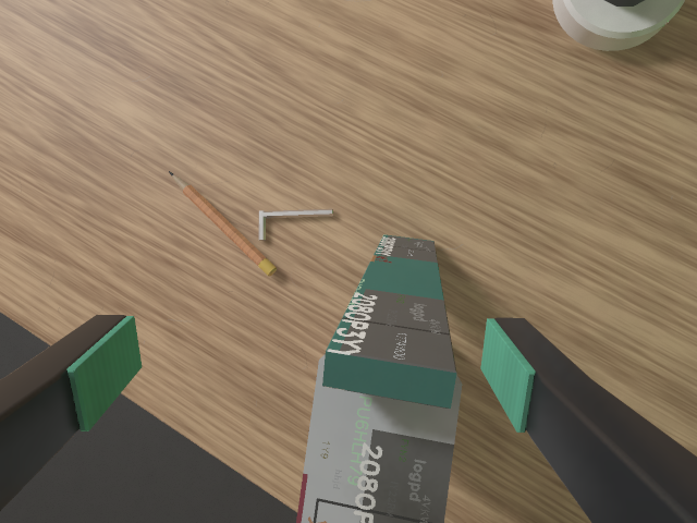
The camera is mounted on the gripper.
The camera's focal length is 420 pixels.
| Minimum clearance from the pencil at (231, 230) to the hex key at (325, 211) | 0.6cm |
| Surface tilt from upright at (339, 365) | 74 degrees |
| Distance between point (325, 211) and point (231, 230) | 8.0cm |
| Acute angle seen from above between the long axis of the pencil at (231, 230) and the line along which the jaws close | 43 degrees |
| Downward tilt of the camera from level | 82 degrees |
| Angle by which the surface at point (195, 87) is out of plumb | 90 degrees |
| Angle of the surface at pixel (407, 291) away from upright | 16 degrees |
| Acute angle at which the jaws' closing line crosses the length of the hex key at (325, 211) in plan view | 1 degree |
